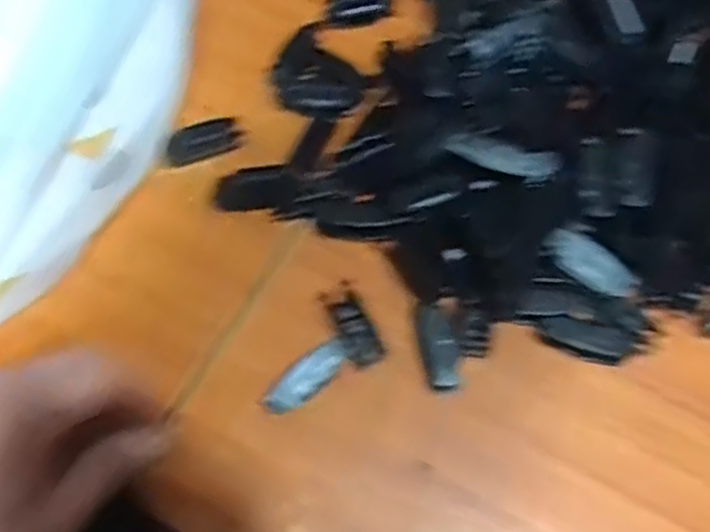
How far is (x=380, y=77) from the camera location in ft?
1.498

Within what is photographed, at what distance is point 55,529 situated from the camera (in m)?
0.283

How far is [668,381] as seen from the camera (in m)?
0.384

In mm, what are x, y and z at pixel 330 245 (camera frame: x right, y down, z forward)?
(-14, -12, 415)

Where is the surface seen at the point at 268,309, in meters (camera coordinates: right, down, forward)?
(-0.046, 0.023, 0.397)

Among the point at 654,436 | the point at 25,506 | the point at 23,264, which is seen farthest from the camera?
the point at 23,264

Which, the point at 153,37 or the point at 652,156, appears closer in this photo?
the point at 652,156

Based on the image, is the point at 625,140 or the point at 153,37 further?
the point at 153,37

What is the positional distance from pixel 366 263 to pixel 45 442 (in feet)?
0.634

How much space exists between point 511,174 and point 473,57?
3.03 inches

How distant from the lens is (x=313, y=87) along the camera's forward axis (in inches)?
17.68

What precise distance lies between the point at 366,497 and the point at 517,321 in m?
0.120

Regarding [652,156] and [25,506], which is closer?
[25,506]

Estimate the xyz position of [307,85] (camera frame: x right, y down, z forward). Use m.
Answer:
(-0.029, -0.110, 0.449)

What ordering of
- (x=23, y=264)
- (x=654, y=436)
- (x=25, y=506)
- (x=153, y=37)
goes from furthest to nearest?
1. (x=153, y=37)
2. (x=23, y=264)
3. (x=654, y=436)
4. (x=25, y=506)

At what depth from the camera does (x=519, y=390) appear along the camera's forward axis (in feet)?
1.239

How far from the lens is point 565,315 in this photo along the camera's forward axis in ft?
1.285

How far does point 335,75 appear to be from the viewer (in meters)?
0.456

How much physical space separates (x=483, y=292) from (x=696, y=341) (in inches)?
4.69

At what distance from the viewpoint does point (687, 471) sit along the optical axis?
36.5cm

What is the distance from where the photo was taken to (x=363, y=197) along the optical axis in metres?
0.421

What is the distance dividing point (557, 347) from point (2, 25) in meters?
0.351

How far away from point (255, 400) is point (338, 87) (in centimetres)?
19.9
